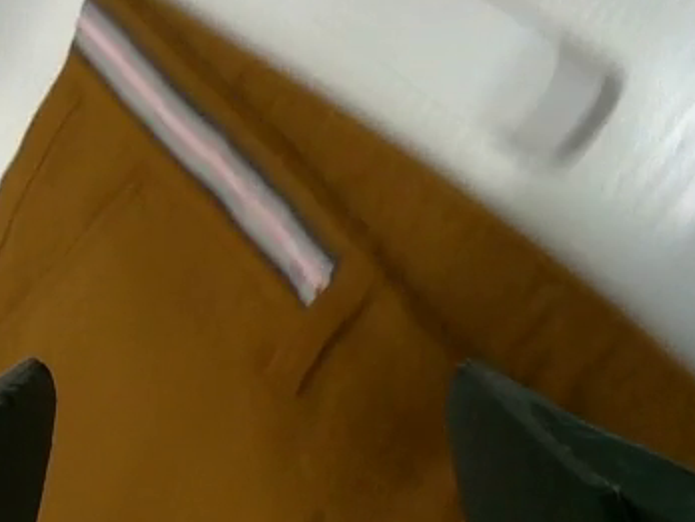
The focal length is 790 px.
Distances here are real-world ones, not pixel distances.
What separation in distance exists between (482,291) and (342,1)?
86 mm

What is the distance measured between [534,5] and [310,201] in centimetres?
8.2

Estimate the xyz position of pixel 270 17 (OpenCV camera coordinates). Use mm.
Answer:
(-24, -75, 239)

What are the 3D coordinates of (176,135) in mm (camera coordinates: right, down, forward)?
(-57, -42, 259)

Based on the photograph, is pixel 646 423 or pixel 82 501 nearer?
pixel 646 423

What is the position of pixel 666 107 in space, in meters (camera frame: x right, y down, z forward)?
(0.074, -0.036, 0.193)

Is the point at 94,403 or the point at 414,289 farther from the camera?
the point at 94,403

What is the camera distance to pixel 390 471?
0.760ft

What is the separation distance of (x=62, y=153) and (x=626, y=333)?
7.95 inches

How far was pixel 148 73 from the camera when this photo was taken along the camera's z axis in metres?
0.262

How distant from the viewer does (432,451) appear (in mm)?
225

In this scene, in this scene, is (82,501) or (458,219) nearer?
(458,219)

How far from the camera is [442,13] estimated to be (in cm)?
20.0

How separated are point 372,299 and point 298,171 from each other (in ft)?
0.147

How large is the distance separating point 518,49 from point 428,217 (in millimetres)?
52

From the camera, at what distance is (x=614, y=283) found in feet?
0.662

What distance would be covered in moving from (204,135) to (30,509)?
151 millimetres

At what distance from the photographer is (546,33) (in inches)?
7.72

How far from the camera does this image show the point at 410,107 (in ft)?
0.726

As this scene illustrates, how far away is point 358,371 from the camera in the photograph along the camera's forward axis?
23.4 centimetres

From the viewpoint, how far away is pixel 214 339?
258 millimetres
